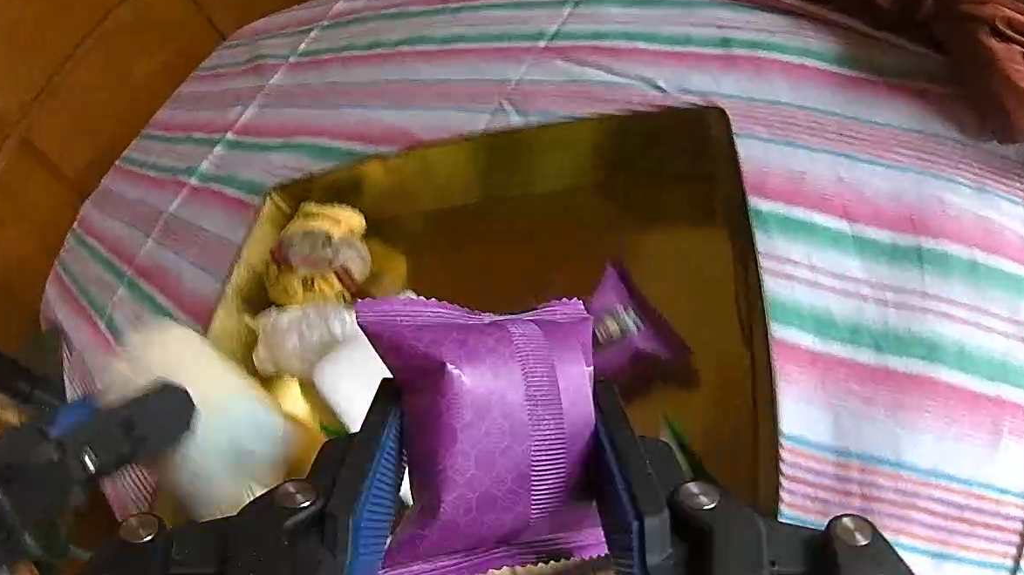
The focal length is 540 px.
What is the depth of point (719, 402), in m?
0.203
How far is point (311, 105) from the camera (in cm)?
47.5
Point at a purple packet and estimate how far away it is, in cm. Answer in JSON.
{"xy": [494, 389], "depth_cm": 10.2}
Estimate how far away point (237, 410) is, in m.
0.154
